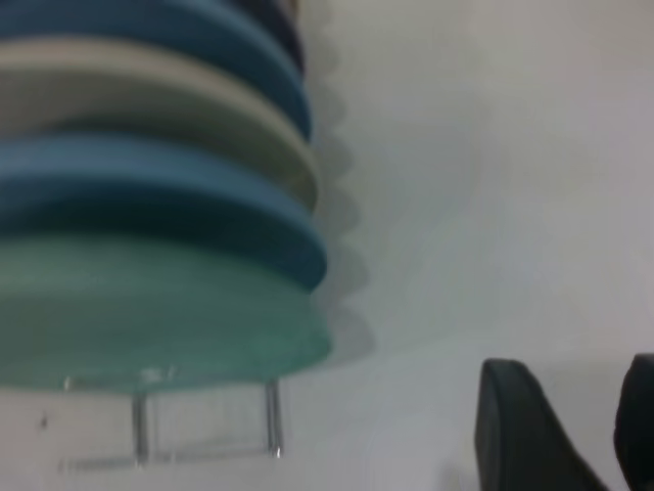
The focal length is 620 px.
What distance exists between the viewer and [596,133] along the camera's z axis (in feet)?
1.236

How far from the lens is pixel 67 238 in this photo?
8.37 inches

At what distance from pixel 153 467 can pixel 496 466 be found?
12.35 inches

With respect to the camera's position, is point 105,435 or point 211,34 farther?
point 105,435

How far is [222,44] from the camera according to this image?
10.36 inches

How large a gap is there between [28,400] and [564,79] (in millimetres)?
398

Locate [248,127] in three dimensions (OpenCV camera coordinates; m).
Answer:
(-0.030, -0.051, 0.255)

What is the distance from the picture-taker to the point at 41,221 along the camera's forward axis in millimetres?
220

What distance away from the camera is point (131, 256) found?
0.689 ft

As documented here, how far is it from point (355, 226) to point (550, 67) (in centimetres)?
15.9

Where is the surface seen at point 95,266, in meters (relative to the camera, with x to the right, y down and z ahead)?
(-0.074, 0.005, 0.205)

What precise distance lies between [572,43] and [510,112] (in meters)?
0.060

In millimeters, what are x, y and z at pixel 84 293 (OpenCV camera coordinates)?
(-78, 14, 207)

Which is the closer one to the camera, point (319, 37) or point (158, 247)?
point (158, 247)

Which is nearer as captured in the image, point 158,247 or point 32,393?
point 158,247

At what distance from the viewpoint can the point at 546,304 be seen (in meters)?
0.354

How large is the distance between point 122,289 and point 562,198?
267 millimetres

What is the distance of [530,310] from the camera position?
355mm

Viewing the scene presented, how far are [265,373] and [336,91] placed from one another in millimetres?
201

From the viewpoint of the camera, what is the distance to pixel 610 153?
0.371 metres

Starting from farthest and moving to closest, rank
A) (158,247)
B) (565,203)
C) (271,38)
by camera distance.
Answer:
(565,203) > (271,38) > (158,247)

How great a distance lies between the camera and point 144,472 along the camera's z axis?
377 millimetres

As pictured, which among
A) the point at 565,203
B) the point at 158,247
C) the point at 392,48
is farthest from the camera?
the point at 392,48
